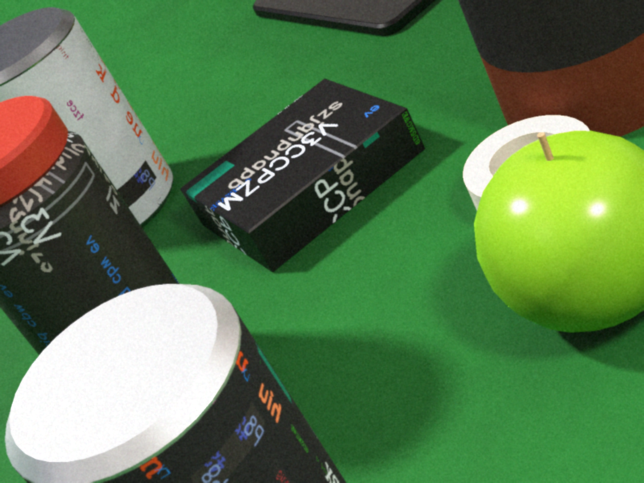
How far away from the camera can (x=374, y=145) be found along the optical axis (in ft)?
1.641

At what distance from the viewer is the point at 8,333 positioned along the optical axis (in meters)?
0.550

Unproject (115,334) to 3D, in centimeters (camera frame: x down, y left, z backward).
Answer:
(2.4, 5.3, -28.1)

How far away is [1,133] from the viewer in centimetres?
38.9

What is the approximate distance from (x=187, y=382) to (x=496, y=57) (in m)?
0.257

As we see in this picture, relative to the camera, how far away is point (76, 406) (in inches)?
10.43

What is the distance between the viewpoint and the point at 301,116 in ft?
1.766

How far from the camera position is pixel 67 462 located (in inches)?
9.85

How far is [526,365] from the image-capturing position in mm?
385

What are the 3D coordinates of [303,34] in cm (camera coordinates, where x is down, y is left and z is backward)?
(-12.8, 1.1, -67.3)

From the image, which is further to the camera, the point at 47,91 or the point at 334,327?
the point at 47,91

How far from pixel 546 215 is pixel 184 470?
0.153m

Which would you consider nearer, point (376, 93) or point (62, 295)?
point (62, 295)

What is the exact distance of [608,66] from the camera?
1.451ft

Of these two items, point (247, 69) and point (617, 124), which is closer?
point (617, 124)

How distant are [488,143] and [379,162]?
2.36 inches

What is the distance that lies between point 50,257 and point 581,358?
189 millimetres

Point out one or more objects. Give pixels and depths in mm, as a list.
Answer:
- box (303, 171): 498 mm
